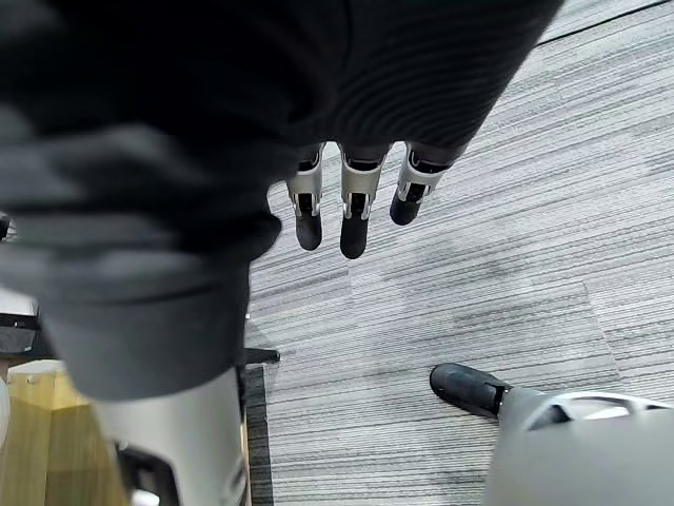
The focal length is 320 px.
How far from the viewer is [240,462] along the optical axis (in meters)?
0.077

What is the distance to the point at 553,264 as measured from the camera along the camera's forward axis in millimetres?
523

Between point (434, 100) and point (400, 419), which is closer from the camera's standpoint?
point (434, 100)

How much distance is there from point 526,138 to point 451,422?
52.5cm

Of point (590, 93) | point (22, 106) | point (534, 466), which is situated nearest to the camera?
point (22, 106)

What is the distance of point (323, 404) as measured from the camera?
2.023 feet

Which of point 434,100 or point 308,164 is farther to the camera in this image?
point 308,164

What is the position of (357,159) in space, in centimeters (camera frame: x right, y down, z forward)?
(1.1, -4.1, 12.5)

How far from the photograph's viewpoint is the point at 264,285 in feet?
2.430

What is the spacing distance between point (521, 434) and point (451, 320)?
381 millimetres

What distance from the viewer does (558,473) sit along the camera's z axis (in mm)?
139

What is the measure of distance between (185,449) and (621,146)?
28.91 inches

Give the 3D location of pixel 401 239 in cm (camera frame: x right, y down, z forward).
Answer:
(14.7, -4.9, 63.7)

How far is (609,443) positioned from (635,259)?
49.4cm

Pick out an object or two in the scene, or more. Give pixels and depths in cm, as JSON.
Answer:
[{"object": "floor", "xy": [474, 265], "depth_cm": 57.0}]

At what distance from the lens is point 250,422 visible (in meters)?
0.668

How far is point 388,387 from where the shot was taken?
57.8 centimetres

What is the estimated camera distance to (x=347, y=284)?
66.0 cm
